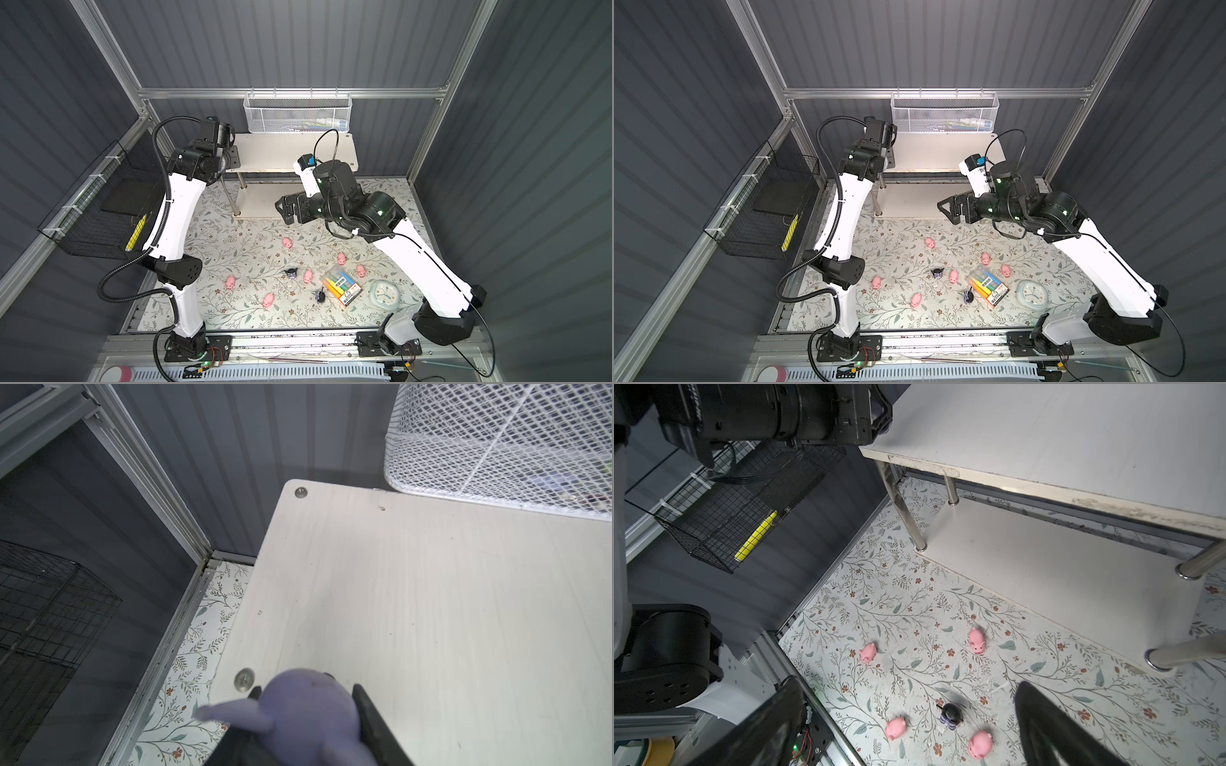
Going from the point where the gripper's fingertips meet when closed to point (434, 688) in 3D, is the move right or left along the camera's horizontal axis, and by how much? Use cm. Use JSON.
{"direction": "right", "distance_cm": 7.9}

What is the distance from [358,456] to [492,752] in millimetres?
332

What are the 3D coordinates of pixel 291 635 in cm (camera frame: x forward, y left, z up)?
(14.8, 1.0, -3.9)

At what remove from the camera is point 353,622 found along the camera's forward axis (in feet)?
0.495

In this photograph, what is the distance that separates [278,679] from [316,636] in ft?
0.236

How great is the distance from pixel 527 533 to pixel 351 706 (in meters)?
0.217

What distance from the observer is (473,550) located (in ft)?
0.579

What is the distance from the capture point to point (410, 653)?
141mm

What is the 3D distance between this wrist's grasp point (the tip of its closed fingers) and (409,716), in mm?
73

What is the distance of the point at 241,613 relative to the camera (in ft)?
0.511

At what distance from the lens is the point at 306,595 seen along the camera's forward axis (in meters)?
0.161

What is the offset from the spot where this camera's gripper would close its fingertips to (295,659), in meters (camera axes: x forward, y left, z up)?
(0.046, 0.006, -0.001)

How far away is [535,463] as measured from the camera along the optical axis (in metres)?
0.165

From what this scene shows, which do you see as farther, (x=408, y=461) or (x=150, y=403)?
(x=150, y=403)

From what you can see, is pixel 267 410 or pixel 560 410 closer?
pixel 560 410

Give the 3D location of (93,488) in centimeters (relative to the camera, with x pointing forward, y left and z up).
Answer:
(34.9, 34.5, 13.2)

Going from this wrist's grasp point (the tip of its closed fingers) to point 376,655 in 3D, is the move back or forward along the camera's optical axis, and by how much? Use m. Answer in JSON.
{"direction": "forward", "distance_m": 0.046}

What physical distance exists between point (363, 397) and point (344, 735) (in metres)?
0.324

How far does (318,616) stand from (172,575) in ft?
1.744

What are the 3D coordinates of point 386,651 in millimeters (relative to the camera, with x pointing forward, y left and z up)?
(142, -53, -47)

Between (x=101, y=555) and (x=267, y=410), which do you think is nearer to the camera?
(x=267, y=410)

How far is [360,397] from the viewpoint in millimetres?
265

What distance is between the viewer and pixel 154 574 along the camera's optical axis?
49.5cm

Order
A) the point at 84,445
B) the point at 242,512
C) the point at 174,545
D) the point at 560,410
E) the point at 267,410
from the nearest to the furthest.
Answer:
the point at 560,410, the point at 267,410, the point at 84,445, the point at 242,512, the point at 174,545

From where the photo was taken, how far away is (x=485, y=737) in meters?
0.119

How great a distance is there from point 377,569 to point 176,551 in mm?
548

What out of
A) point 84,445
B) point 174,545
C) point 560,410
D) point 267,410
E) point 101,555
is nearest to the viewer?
point 560,410
